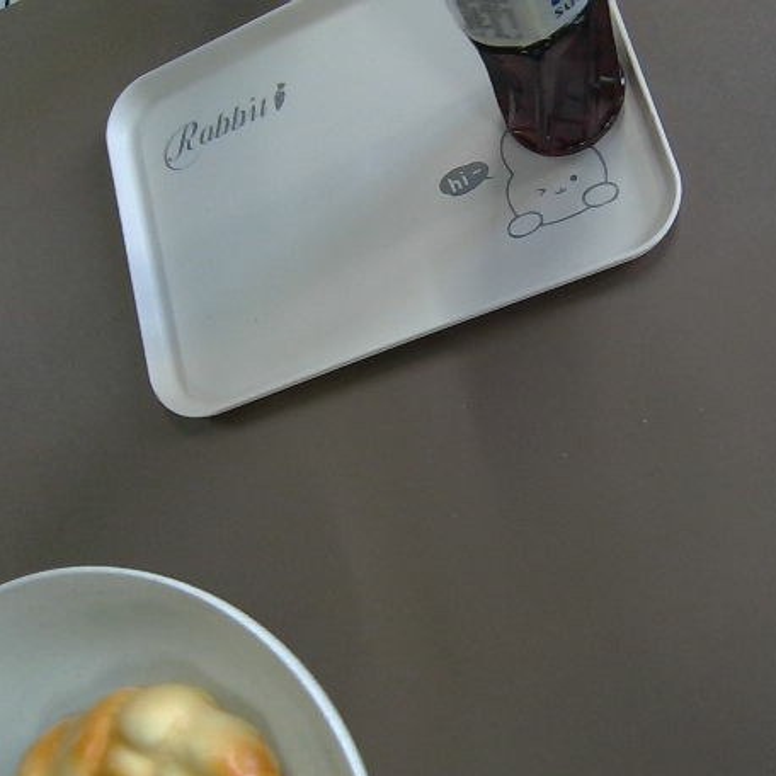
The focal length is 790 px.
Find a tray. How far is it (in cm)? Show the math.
Position in the image: (337, 220)
Edges: (126, 255), (638, 65)
Apparent size = sqrt((638 - 126)^2 + (255 - 65)^2) = 546 px
Actual size: about 30.9 cm
Distance = focal length * actual size / apparent size = 790 * 30.9 / 546 = 44.7 cm
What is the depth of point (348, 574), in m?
0.407
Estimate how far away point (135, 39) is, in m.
0.502
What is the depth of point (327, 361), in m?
0.426
